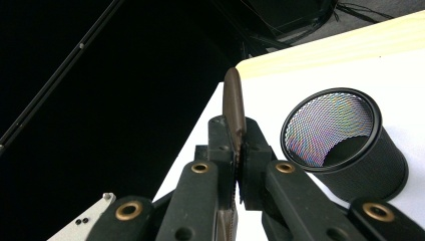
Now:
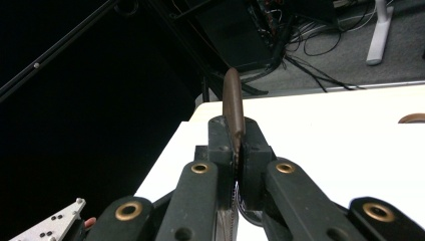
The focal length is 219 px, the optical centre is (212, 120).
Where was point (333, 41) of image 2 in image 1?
out of view
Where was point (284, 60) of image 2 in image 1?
[335, 11]
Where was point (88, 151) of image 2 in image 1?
[136, 125]
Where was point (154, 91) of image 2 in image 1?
[193, 63]
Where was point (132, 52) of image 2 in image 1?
[167, 24]
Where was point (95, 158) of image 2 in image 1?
[143, 131]
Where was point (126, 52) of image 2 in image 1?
[161, 24]
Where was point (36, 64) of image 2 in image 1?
[81, 45]
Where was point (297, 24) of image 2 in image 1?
out of view
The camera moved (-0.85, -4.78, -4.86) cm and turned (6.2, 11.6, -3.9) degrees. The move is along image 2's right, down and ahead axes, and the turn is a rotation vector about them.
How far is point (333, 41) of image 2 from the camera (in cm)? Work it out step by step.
In image 1: out of view, so can't triangulate
Depth by eye ≈ 153.8 cm
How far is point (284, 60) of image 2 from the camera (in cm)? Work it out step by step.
In image 1: (335, 11)
Lens distortion: small
Without the rotation = (335, 11) rotated by (-6.2, -11.6, 3.9) degrees = (284, 53)
Parallax in y = 53 - 60 = -7 px, too small to triangulate
Depth by eye ≈ 172.6 cm
